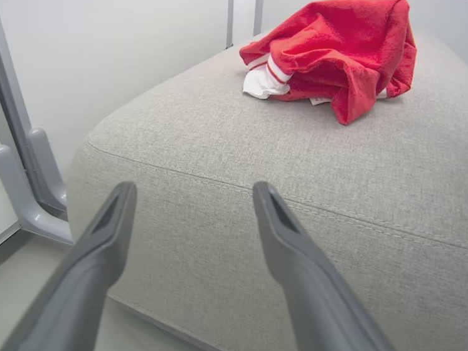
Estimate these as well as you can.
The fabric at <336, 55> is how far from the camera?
around 29.8cm
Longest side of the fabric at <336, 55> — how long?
around 19.7cm
